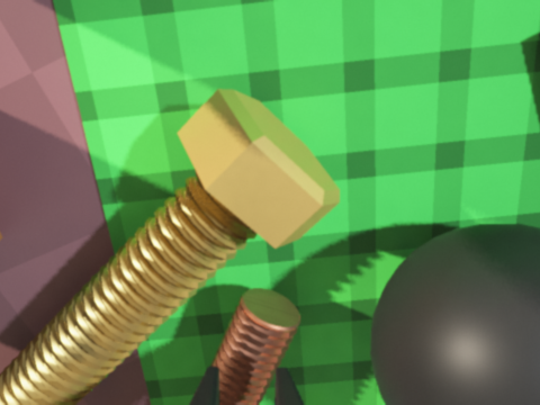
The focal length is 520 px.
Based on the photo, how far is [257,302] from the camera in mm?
124

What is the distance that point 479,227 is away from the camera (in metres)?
0.113

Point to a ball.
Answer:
[493,321]

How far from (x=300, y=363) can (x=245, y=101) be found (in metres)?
0.084

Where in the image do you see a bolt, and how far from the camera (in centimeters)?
[176, 249], 10.6 centimeters

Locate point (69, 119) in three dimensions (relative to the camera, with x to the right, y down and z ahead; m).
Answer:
(-0.047, -0.019, 0.120)

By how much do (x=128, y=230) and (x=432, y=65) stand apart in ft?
0.273

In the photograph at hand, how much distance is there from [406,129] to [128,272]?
0.237 feet

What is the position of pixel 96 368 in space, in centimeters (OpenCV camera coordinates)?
(-4.0, 3.8, 11.8)

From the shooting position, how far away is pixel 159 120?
12.0cm

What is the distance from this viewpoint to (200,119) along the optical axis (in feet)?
0.335

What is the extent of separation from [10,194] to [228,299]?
0.063 meters

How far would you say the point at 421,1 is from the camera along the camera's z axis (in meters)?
0.113

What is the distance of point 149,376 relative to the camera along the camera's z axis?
15.1cm

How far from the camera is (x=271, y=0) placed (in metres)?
0.111

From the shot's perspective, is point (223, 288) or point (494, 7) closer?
point (494, 7)

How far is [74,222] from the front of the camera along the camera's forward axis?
0.427 ft
